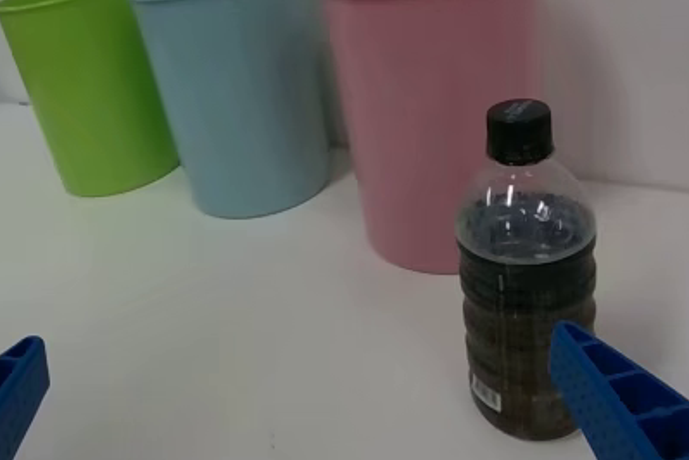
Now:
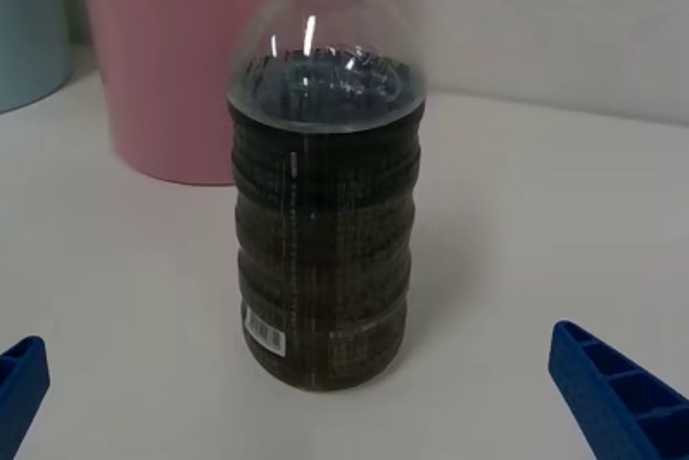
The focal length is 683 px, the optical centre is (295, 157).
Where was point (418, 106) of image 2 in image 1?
[588, 243]
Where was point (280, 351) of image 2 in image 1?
[497, 408]
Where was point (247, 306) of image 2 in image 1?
[473, 374]
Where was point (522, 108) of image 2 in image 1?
out of view
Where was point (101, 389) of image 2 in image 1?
[371, 425]
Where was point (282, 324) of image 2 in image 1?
[498, 388]
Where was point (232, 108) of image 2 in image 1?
[458, 242]
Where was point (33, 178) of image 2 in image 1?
[311, 266]
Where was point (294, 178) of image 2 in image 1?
[501, 291]
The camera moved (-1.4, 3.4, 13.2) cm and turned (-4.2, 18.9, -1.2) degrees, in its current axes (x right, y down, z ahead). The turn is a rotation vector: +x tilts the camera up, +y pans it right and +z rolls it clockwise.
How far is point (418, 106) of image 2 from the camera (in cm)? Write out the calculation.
In image 1: (588, 243)
Lens distortion: small
Without the rotation = (588, 243) rotated by (4.2, -18.9, 1.2) degrees = (344, 191)
Shift in y = 191 − 106 = 85 px
Pixels from centre = 191 − 157 = 34 px
Depth = (focal length × move down − pixels from centre × move ahead) / shift = (683 × 3.4 − 34 × 13.2) / 85 = (2322.2 − 448.8) / 85 = 1873.4 / 85 = 22.0 cm
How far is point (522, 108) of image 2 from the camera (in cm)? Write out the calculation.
In image 1: out of view, so can't triangulate
Depth by eye ≈ 49.3 cm
